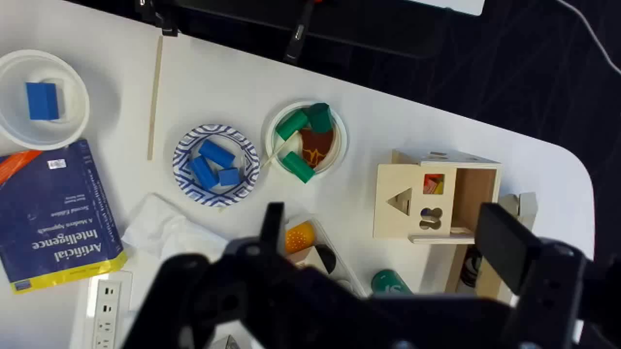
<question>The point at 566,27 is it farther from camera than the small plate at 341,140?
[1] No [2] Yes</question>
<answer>[2]</answer>
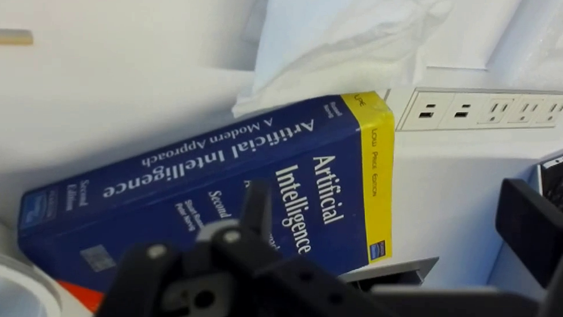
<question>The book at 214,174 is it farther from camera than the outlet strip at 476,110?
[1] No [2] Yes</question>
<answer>[1]</answer>
